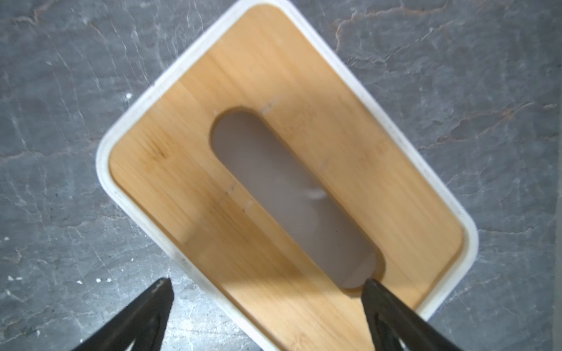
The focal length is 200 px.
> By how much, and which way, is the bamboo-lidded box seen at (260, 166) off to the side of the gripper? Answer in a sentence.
Laterally, the bamboo-lidded box lies away from the gripper tips by 0.4 inches left.
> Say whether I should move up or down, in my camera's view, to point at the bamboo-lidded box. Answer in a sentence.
From the wrist cam's viewpoint, getting the tool on the bamboo-lidded box means going up.
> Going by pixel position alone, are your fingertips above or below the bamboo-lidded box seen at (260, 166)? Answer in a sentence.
The fingertips appear below the bamboo-lidded box seen at (260, 166) in the picture.
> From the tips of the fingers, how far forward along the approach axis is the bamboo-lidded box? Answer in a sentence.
For the fingertips to be even with the bamboo-lidded box, the arm must advance 3.3 inches.
